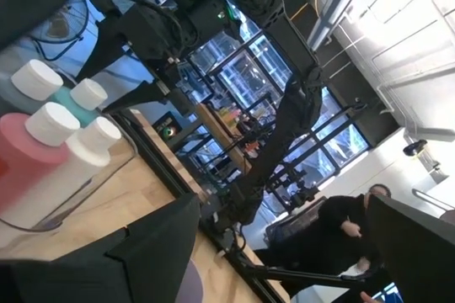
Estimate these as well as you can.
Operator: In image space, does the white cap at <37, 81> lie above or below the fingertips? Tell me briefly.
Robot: In the image, the white cap at <37, 81> is above the fingertips.
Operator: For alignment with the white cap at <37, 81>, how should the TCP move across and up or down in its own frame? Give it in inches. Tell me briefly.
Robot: Correction is 7.8 inches left and 1.4 inches up.
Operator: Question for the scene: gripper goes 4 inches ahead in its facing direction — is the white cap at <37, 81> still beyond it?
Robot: Yes.
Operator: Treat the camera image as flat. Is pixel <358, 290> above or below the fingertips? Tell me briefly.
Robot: Pixel <358, 290> appears below the fingertips in the camera image.
